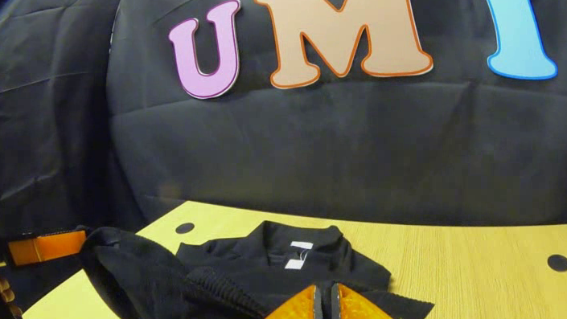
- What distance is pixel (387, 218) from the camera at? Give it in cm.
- about 55.5cm
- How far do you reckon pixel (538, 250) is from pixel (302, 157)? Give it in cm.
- about 55.6cm
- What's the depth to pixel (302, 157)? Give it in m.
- about 0.613m
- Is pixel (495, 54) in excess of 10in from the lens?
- yep
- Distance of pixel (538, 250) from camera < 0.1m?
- nope
